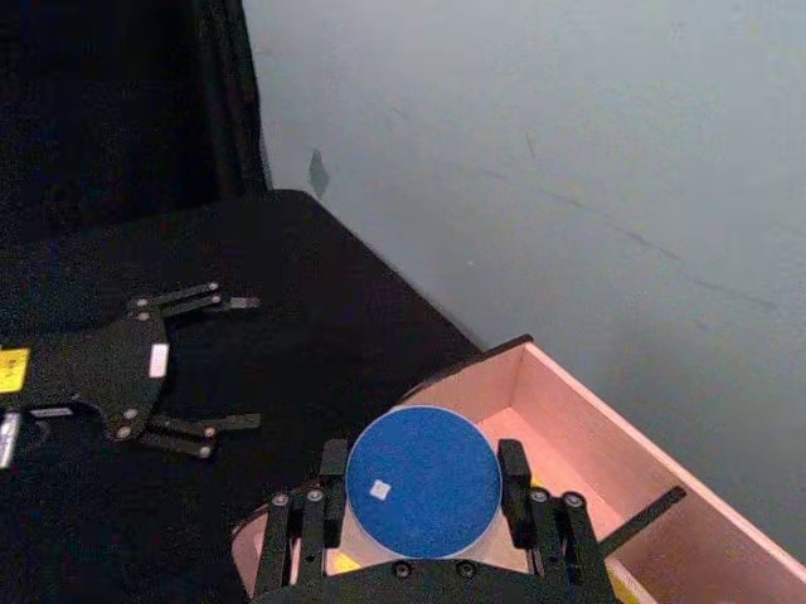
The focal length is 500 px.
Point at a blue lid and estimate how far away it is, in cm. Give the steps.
Position in the image: (426, 481)
Edge pixels: (345, 482), (500, 482)
Span in the image = 500 - 345 = 155 px
True span ~ 4.7 cm
Depth = focal length * true span / span in the image = 500 * 4.7 / 155 = 15.2 cm
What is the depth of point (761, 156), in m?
0.236
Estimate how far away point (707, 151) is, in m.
0.256
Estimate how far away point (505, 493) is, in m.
0.147
